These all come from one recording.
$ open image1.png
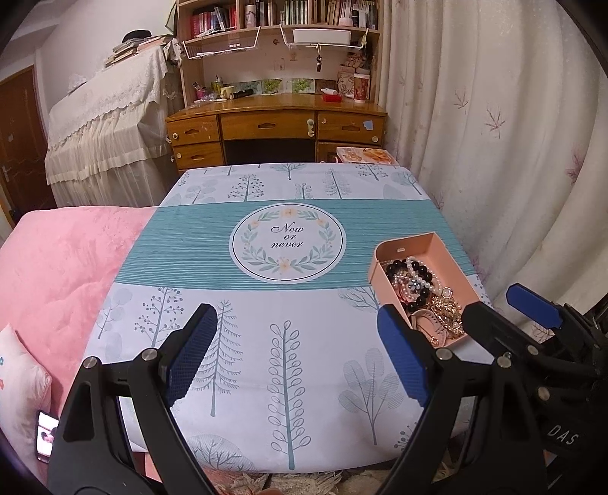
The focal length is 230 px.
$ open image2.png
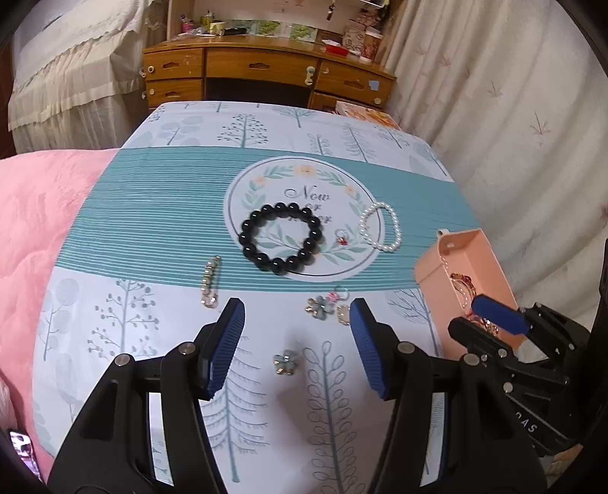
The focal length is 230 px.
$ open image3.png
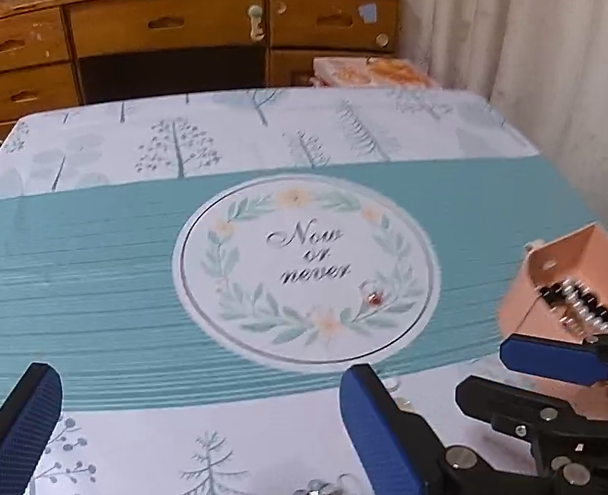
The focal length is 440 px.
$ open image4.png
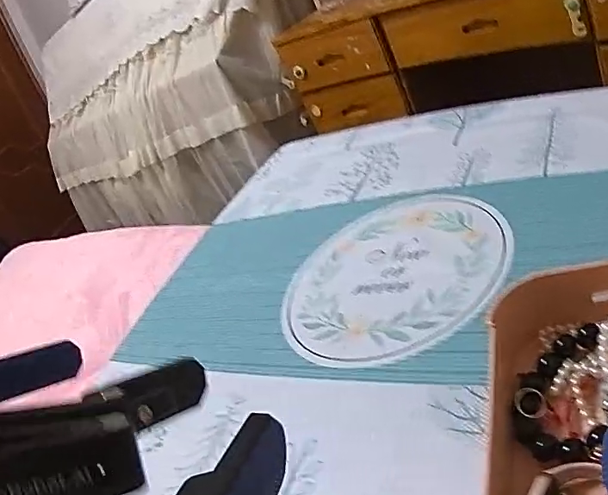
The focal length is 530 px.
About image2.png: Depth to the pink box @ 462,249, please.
29.7 cm

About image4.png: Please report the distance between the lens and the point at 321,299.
45.7 cm

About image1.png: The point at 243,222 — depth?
45.0 cm

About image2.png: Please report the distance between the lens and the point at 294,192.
30.2 cm

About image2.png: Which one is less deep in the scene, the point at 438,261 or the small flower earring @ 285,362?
the small flower earring @ 285,362

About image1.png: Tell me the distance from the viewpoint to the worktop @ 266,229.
43.6 cm

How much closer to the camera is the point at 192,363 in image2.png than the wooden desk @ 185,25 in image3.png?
89.5 cm

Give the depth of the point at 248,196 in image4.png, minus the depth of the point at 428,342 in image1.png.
65.7 cm

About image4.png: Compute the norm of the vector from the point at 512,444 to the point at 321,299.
23.7 cm

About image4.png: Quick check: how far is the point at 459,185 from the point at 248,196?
32.8 cm

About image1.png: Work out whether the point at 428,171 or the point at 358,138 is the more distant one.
the point at 358,138

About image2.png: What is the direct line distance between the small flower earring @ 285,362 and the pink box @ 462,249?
30.3 cm

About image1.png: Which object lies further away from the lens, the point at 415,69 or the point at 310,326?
the point at 415,69

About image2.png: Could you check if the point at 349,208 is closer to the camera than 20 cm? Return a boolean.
false

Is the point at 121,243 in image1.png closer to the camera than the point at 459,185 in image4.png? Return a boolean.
false

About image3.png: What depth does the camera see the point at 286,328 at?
29.0 cm

